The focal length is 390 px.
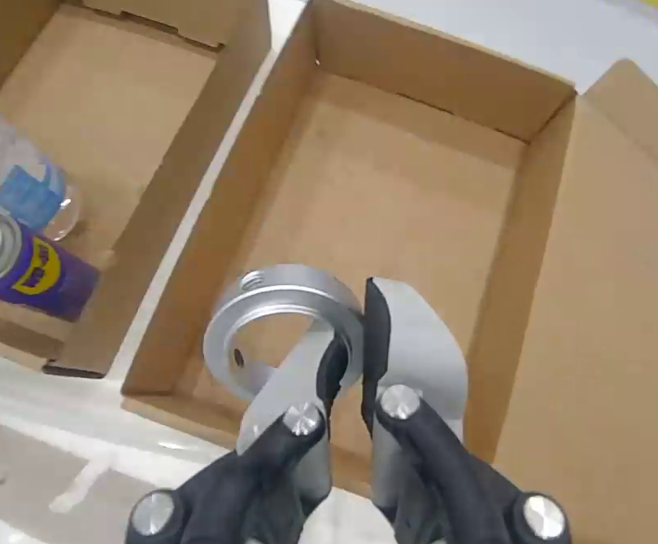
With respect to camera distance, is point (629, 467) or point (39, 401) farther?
point (39, 401)

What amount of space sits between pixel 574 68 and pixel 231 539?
1.894 metres

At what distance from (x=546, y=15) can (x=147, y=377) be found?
6.446 feet

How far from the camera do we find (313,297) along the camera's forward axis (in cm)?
11.4

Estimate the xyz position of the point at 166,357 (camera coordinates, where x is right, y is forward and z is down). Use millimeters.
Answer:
(-104, 249, 55)

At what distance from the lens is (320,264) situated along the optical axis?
30.7 centimetres

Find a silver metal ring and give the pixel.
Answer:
(275, 316)

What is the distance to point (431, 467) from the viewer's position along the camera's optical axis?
7.1 centimetres

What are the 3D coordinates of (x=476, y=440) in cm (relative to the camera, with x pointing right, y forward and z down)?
(9.2, 22.8, 10.5)

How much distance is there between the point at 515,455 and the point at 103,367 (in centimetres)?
27.4

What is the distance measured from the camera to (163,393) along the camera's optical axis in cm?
25.6

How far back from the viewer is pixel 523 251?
275 mm

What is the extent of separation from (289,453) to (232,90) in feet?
1.024

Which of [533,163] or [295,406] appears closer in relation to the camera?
[295,406]

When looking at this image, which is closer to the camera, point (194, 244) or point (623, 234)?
point (194, 244)

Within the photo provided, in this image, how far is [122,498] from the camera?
25.0 cm

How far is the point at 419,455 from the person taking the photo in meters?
0.074

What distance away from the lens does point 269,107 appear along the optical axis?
0.296m
